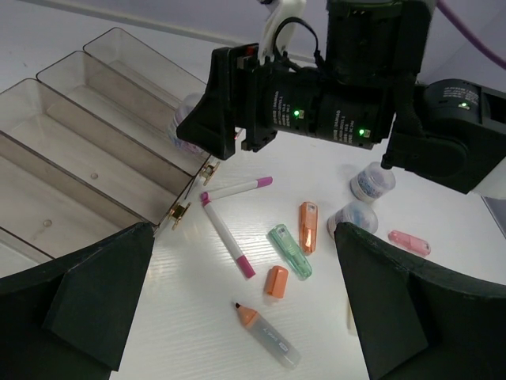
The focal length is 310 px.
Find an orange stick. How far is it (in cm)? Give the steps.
Location: (308, 225)
Edges: (306, 254), (309, 201)
Span in the image = sqrt((309 - 306)^2 + (254 - 201)^2) = 53 px
Actual span ≈ 8.6 cm
Distance = focal length * actual span / span in the image = 310 * 8.6 / 53 = 50.3 cm
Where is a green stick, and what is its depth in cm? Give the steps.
Location: (290, 251)
Edges: (274, 227), (309, 276)
Span in the image = sqrt((309 - 274)^2 + (276 - 227)^2) = 60 px
Actual span ≈ 8.5 cm
Distance = focal length * actual span / span in the image = 310 * 8.5 / 60 = 43.9 cm
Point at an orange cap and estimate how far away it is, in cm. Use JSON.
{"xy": [276, 280], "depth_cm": 40.9}
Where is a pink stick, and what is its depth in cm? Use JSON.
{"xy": [409, 241], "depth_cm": 55.3}
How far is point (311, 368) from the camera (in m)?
0.39
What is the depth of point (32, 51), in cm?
43.9
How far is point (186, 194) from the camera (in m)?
0.39
